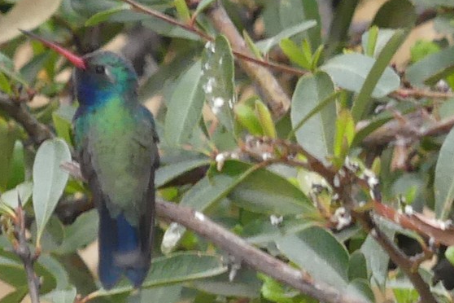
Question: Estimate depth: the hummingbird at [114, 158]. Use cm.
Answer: 56.3 centimetres

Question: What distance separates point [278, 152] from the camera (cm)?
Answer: 44.2 centimetres

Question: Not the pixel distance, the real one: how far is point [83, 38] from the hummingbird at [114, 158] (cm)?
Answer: 13.5 centimetres

